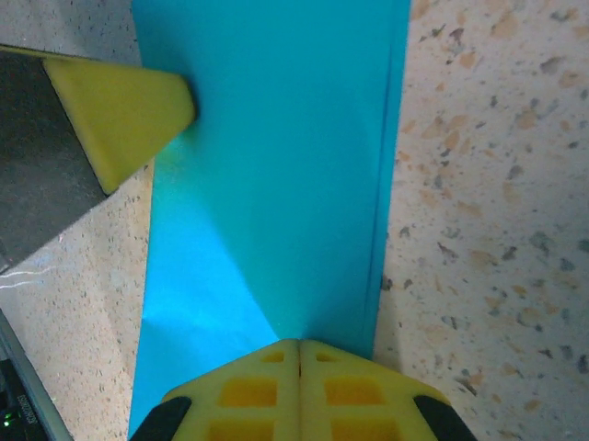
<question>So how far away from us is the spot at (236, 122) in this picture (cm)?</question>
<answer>Its depth is about 10.3 centimetres.</answer>
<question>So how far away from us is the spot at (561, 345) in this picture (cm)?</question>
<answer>Its depth is about 5.7 centimetres.</answer>
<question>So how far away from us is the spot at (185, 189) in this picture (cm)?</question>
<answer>Its depth is about 12.3 centimetres.</answer>
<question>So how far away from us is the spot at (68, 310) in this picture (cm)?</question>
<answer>Its depth is about 23.2 centimetres.</answer>
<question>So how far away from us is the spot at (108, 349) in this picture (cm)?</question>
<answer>Its depth is about 19.0 centimetres.</answer>
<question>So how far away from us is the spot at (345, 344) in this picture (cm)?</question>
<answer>Its depth is about 8.5 centimetres.</answer>
